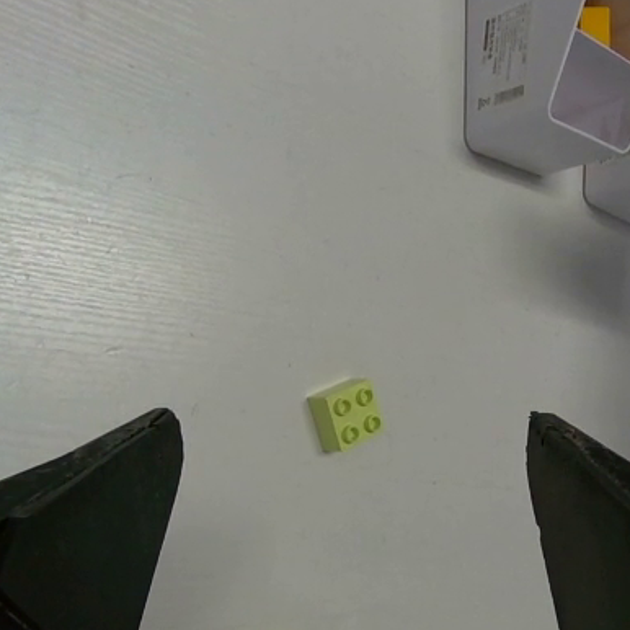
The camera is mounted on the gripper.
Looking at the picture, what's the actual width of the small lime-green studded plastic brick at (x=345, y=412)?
About 3.7 cm.

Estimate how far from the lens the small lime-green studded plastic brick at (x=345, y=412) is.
Depth: 34.8 cm.

